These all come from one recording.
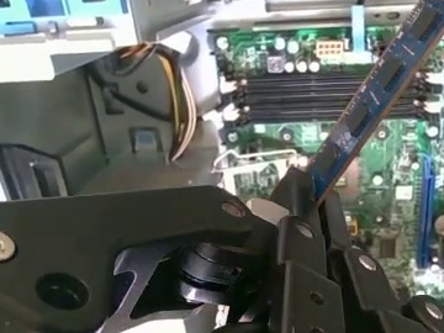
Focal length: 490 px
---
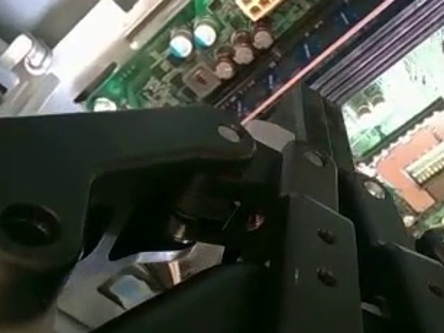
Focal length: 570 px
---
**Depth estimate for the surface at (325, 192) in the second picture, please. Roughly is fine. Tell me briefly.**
Roughly 11 cm.

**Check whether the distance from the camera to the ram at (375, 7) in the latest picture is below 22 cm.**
yes

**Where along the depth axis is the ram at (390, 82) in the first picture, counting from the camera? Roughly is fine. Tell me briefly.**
14 cm or so.

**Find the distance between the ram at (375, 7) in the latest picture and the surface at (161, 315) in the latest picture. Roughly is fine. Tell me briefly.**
Roughly 12 cm in a straight line.

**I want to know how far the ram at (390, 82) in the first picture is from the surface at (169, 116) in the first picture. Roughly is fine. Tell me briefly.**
About 29 cm, straight-line.

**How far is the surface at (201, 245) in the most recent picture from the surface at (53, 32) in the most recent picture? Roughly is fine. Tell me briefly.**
About 15 cm apart.

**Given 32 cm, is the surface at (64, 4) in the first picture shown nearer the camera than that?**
yes

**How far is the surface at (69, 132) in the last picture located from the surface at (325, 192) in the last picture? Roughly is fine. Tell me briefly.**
The distance is about 5 cm.

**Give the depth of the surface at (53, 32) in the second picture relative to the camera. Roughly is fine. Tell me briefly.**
Roughly 23 cm from the viewpoint.

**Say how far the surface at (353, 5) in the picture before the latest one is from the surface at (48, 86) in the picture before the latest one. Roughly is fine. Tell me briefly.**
Approximately 22 cm.

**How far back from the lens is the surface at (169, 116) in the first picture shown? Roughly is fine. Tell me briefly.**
That's 41 cm.

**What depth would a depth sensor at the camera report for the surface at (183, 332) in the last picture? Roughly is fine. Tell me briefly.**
Close to 7 cm.

